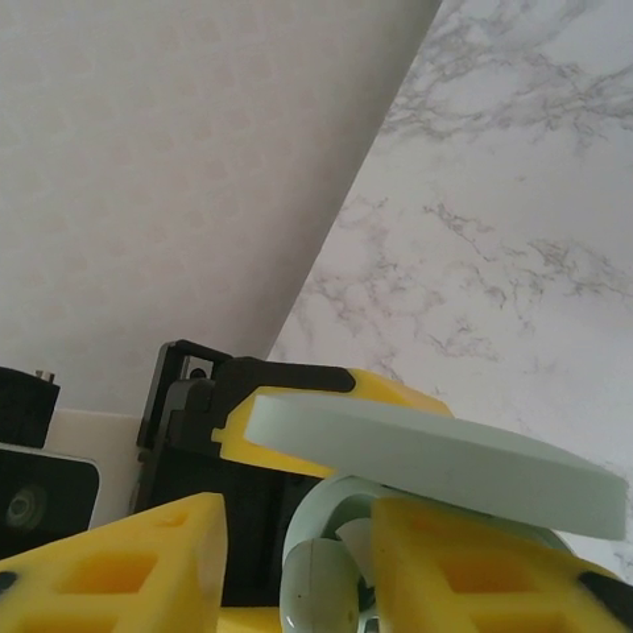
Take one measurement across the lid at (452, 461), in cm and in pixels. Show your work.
Real size ≈ 5.3 cm
Edge pixels: (253, 409), (625, 506)
Apparent size = √((625 - 253)² + (506 - 409)²) = 384 px
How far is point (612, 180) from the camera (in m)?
0.405
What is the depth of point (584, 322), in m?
0.390
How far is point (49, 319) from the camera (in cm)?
60.8
